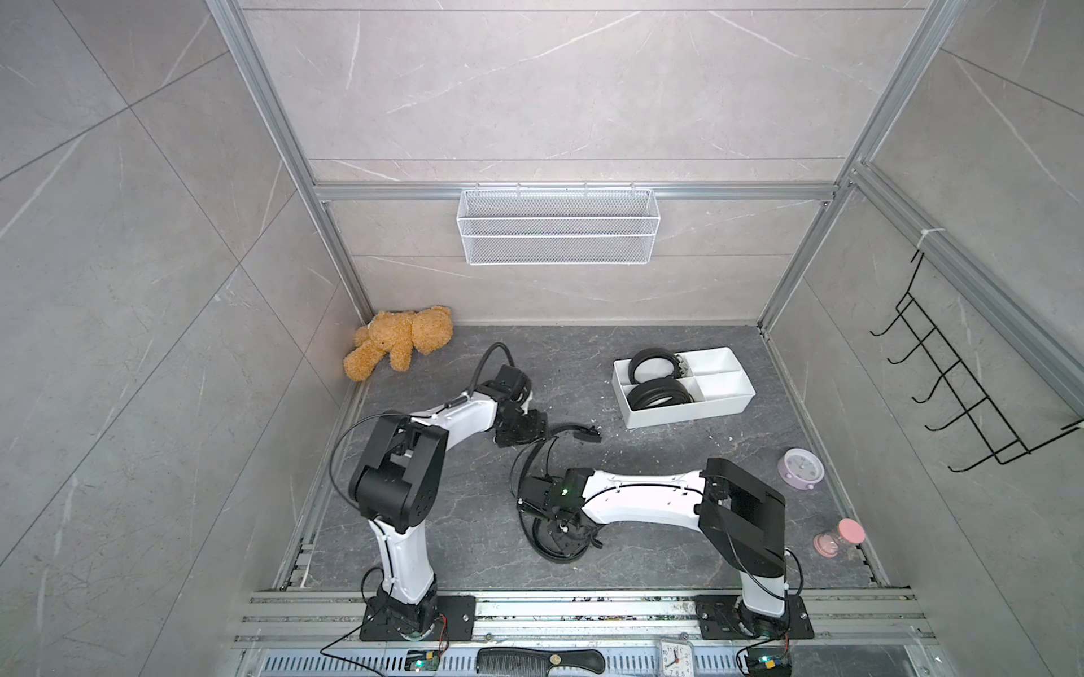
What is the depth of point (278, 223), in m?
0.842
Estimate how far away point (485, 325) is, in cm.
124.5
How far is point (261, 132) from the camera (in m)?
0.806
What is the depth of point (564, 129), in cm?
84.3
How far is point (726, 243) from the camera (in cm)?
106.5
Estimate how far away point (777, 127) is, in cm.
85.0
